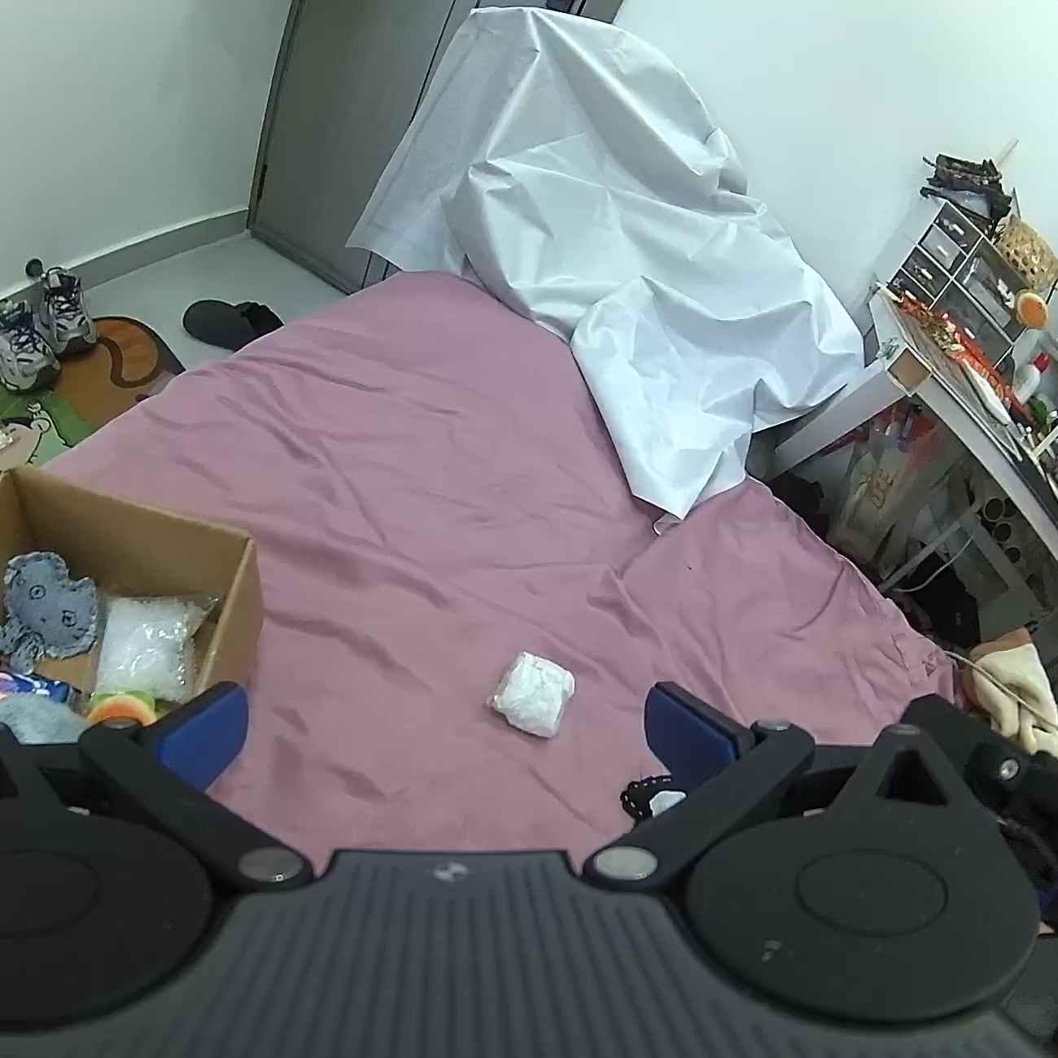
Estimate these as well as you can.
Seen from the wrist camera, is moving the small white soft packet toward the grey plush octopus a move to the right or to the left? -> left
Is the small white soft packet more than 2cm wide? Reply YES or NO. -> YES
